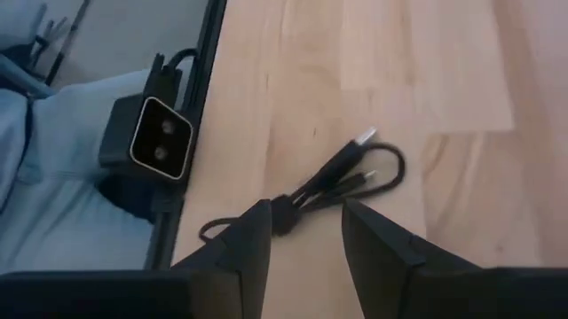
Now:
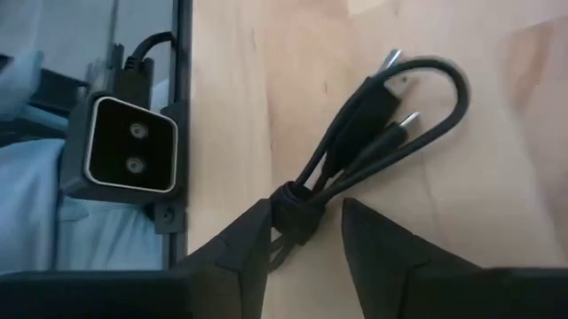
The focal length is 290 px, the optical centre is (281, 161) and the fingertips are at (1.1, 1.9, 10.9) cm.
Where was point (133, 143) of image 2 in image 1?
[162, 136]
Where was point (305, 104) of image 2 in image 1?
[297, 140]
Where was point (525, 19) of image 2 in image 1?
[439, 127]
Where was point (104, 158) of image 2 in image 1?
[142, 143]
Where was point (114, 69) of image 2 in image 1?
[155, 73]
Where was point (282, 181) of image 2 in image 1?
[276, 193]
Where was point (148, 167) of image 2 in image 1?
[167, 157]
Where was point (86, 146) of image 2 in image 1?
[134, 133]
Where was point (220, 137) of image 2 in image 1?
[225, 147]
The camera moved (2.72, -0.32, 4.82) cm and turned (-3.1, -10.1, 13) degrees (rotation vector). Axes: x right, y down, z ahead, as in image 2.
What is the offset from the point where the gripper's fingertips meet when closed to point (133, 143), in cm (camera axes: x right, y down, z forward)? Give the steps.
Same point in image 1: (162, 136)
Lens distortion: small
Corrected for the turn = (162, 136) rotated by (3.1, 10.1, -13) degrees = (213, 143)
Shift in x = 213 - 133 = 80 px
Pixels from centre = 213 - 281 = -68 px
Depth = (focal length * move right - pixels from centre * move ahead) / shift = (290 * 2.72 - (-68) * 4.82) / 80 = (788.8 - (-327.76)) / 80 = 1116.56 / 80 = 14.0 cm
Right of the camera = (x - centre x) * depth / focal length = (133 - 281) * 14.0 / 290 = -7.1 cm
Down from the camera = (y - centre y) * depth / focal length = (143 - 161) * 14.0 / 290 = -0.9 cm
From the fingertips = (right, down, depth) - fingertips = (-7.1, -0.9, 14.0) - (1.1, 1.9, 10.9) = (-8.2, -2.8, 3.1) cm
Between the fingers? no
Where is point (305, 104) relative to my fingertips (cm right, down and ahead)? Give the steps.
Same point in image 1: (297, 140)
Lens distortion: small
Corrected for the turn = (297, 140) rotated by (3.1, 10.1, -13) degrees = (342, 114)
Shift in x = 342 - 305 = 37 px
Pixels from centre = 342 - 281 = 61 px
Depth = (focal length * move right - pixels from centre * move ahead) / shift = (290 * 2.72 - 61 * 4.82) / 37 = (788.8 - 294.02) / 37 = 494.78 / 37 = 13.4 cm
Right of the camera = (x - centre x) * depth / focal length = (305 - 281) * 13.4 / 290 = 1.1 cm
Down from the camera = (y - centre y) * depth / focal length = (104 - 161) * 13.4 / 290 = -2.6 cm
From the fingertips = (right, down, depth) - fingertips = (1.1, -2.6, 13.4) - (1.1, 1.9, 10.9) = (0.0, -4.5, 2.5) cm
Between the fingers? no
